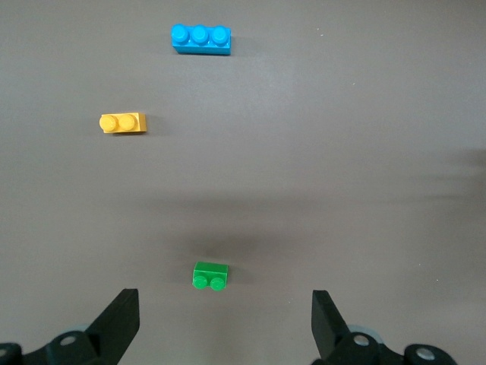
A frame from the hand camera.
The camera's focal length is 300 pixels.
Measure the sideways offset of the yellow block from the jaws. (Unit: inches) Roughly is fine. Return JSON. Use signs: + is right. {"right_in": -7}
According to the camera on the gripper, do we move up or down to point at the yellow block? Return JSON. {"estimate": "up"}
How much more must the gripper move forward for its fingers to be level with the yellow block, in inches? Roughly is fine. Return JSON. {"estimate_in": 13}
